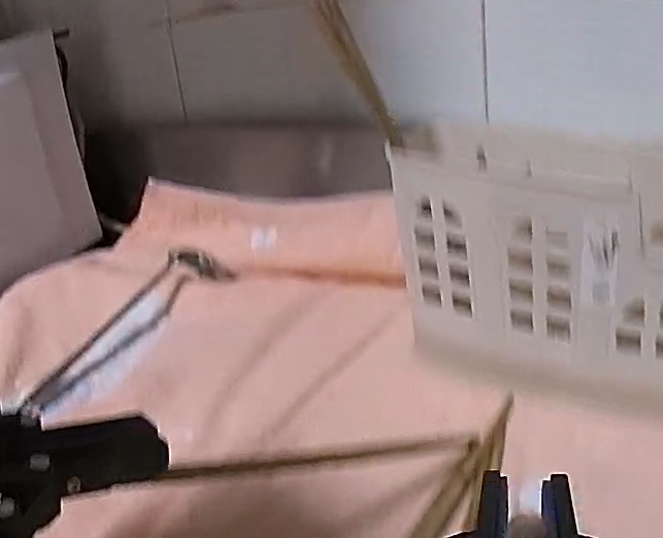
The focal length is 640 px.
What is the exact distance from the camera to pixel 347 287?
50.5 centimetres

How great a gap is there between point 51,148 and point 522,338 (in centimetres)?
51.1

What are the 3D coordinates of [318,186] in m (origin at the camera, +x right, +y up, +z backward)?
(-0.013, 0.070, -0.543)

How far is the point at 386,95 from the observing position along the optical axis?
1.636 ft

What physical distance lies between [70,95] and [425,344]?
0.59m

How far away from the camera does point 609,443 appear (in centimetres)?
31.4

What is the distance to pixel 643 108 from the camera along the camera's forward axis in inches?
15.16

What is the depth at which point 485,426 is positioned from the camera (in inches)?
13.63

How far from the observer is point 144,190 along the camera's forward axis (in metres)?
0.69

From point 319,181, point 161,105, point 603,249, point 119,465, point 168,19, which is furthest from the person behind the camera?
point 161,105

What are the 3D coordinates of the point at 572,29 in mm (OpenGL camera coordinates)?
(154, 168, -390)

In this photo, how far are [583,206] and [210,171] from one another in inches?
16.16

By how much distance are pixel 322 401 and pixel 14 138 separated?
421 millimetres

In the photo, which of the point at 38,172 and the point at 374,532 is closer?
the point at 374,532

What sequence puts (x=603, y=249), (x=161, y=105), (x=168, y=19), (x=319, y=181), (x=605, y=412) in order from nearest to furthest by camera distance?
(x=603, y=249) → (x=605, y=412) → (x=319, y=181) → (x=168, y=19) → (x=161, y=105)

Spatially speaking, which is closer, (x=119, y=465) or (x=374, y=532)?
(x=119, y=465)

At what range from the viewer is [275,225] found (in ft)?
1.89

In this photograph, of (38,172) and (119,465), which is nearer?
(119,465)

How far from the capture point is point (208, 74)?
59.6cm

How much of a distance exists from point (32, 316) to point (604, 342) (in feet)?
1.50

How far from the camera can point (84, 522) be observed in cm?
33.5

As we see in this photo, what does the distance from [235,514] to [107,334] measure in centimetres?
24.0

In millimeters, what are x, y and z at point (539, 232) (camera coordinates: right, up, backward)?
(104, 19, -307)
